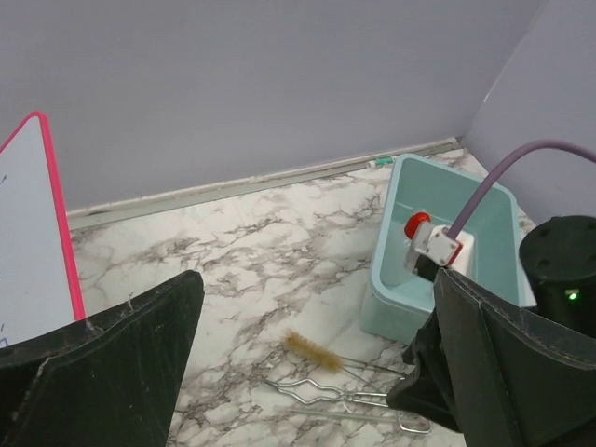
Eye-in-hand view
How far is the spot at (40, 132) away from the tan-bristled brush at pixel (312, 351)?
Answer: About 40.4 cm.
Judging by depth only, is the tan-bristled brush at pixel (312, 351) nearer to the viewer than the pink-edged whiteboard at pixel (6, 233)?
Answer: No.
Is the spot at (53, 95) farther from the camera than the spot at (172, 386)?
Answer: Yes.
